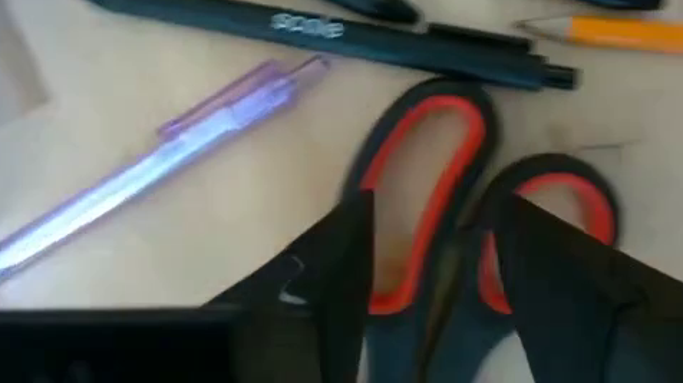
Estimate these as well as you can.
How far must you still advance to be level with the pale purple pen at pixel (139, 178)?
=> 0.030 meters
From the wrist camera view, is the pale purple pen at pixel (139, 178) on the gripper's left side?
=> Yes
